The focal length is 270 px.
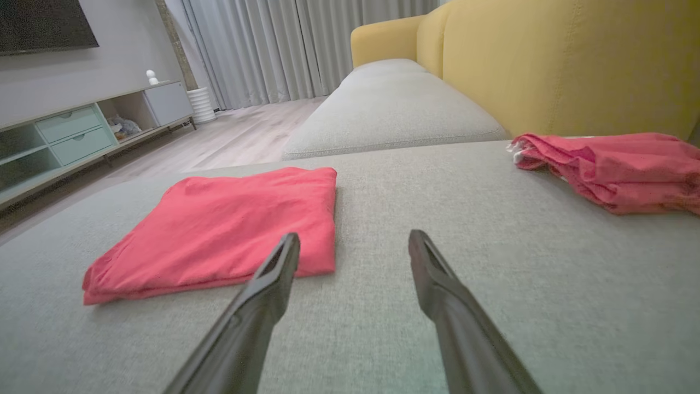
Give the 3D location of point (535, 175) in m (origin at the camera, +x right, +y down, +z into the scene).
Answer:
(0.204, -0.048, 0.294)

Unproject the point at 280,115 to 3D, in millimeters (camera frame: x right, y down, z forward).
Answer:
(-736, -1087, 2817)

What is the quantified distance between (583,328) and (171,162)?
7.788 feet

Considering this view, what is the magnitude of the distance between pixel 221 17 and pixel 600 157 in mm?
4171

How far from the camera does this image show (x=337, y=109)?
829 millimetres

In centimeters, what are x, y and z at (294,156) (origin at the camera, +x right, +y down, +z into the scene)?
(-13.4, -14.8, 64.2)

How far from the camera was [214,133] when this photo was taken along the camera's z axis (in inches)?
101.48

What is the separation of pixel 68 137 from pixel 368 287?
7.914 ft

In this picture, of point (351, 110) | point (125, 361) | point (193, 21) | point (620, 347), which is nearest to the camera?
point (620, 347)

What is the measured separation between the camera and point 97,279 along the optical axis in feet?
0.704

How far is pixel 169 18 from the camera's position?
2.659m

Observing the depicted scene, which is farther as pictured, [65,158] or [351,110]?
[65,158]

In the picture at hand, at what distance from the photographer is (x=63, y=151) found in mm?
1631

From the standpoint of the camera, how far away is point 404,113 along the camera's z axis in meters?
0.676

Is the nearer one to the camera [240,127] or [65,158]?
[65,158]

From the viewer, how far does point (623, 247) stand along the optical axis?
7.71 inches

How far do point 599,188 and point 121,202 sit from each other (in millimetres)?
599

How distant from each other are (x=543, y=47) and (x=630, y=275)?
50.2cm

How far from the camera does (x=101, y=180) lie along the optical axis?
1847mm

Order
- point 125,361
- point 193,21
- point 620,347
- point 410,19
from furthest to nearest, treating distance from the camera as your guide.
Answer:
point 193,21, point 410,19, point 125,361, point 620,347

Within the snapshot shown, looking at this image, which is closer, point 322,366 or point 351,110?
point 322,366

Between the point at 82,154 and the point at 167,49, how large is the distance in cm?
176.4

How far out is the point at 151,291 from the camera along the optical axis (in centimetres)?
22.2
